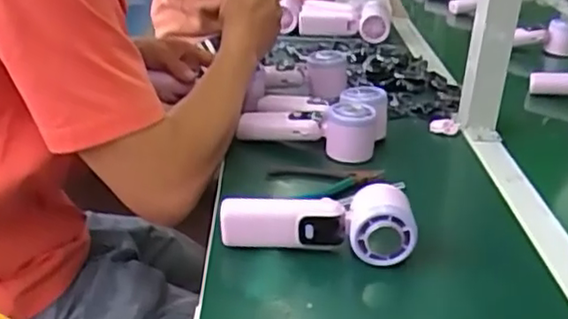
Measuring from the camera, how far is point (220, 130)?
732 mm

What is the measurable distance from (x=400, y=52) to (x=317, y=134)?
0.428 meters

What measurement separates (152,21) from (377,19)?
73.3 centimetres

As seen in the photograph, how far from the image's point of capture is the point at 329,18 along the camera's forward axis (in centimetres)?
123.9

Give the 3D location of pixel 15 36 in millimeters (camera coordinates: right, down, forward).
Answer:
(-229, -103, 593)

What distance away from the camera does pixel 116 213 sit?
0.978 metres

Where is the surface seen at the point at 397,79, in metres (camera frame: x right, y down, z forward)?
(0.171, -0.118, 0.987)

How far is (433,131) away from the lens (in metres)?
0.855

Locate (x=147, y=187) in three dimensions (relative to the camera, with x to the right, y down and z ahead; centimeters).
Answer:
(-13.6, 3.0, 67.6)

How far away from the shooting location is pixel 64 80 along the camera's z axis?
611 mm

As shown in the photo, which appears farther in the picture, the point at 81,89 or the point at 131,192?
the point at 131,192

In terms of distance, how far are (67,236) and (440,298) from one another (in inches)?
18.94

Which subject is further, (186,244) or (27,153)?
(186,244)

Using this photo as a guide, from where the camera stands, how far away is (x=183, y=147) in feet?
2.317

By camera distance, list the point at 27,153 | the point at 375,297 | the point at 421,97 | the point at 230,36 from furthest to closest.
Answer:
the point at 421,97, the point at 230,36, the point at 27,153, the point at 375,297

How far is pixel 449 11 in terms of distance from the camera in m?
1.524

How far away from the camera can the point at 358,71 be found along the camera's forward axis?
1041mm

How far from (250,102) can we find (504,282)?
17.41 inches

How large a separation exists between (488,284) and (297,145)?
318 millimetres

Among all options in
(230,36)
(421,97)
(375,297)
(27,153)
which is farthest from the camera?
(421,97)

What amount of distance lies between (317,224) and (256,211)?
5.4cm

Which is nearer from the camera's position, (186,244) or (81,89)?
(81,89)

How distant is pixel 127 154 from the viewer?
0.656 metres
